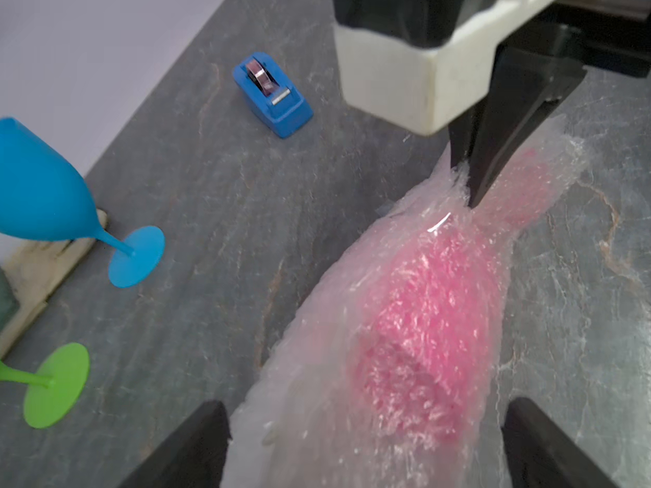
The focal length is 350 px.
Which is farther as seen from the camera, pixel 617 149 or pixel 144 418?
pixel 144 418

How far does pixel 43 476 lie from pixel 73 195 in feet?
0.772

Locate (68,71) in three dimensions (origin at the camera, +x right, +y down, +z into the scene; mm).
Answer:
(-385, -247, 553)

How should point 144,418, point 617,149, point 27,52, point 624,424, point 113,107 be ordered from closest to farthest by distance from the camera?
point 624,424 → point 617,149 → point 144,418 → point 27,52 → point 113,107

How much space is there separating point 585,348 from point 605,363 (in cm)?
1.3

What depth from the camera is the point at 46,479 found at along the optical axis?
34.6 cm

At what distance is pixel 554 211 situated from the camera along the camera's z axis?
0.881 feet

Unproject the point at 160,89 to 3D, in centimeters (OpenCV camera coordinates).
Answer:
(-27.7, -24.8, 61.2)

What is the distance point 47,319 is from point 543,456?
0.523 m

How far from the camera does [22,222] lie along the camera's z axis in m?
0.323

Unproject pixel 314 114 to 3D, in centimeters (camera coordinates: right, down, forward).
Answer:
(-1.1, -15.3, 43.5)

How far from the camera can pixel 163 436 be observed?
12.55 inches

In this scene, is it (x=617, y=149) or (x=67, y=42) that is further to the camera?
(x=67, y=42)

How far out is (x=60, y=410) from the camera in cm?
37.4

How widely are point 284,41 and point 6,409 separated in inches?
21.39

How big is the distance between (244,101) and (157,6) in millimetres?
302

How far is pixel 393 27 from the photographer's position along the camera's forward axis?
6.1 centimetres

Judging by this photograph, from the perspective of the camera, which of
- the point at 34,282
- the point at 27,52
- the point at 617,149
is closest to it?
the point at 617,149

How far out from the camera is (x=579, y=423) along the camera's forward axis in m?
0.210

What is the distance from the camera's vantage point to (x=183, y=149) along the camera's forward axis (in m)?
0.505

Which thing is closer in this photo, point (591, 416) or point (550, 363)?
point (591, 416)

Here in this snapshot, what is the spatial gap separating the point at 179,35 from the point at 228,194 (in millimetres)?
431

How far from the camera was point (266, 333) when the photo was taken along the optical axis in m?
0.323
